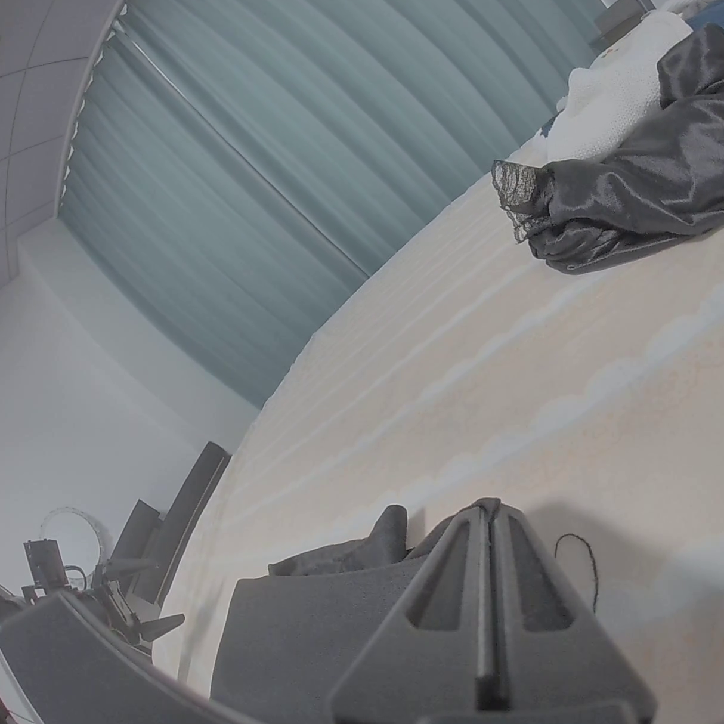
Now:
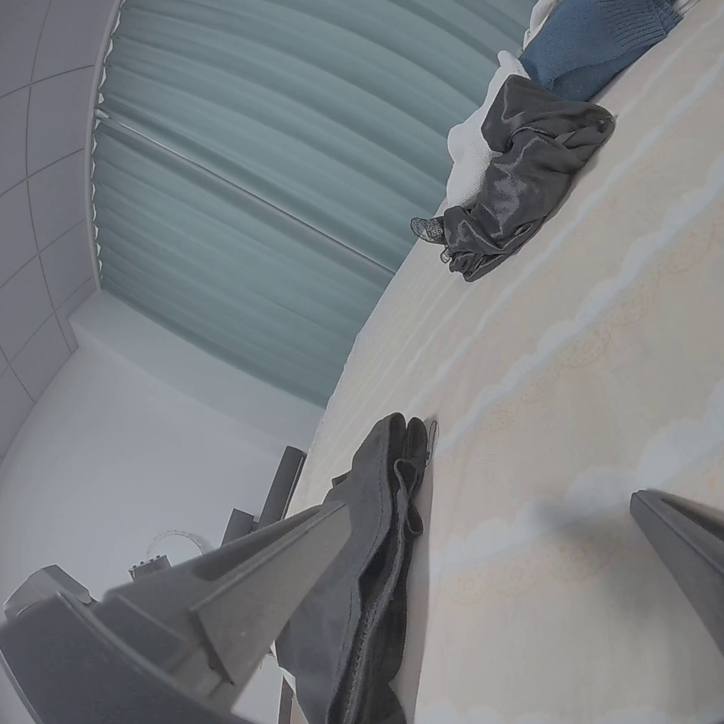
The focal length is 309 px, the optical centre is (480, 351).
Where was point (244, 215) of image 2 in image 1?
[226, 176]
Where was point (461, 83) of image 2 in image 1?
[494, 99]
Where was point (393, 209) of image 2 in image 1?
[386, 210]
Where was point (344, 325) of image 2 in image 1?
[301, 323]
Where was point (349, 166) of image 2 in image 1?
[352, 152]
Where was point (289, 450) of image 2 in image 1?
[210, 447]
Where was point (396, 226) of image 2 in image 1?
[386, 229]
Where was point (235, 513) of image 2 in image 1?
[140, 505]
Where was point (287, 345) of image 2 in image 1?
[234, 331]
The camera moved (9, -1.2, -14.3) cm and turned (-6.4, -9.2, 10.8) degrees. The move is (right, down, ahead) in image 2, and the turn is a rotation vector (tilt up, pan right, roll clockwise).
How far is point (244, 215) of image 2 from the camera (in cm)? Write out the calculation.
In image 1: (226, 176)
Lens distortion: too large to triangulate
Depth ≈ 144.7 cm
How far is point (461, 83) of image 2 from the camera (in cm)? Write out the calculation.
In image 1: (494, 99)
Lens distortion: too large to triangulate
Depth ≈ 111.2 cm
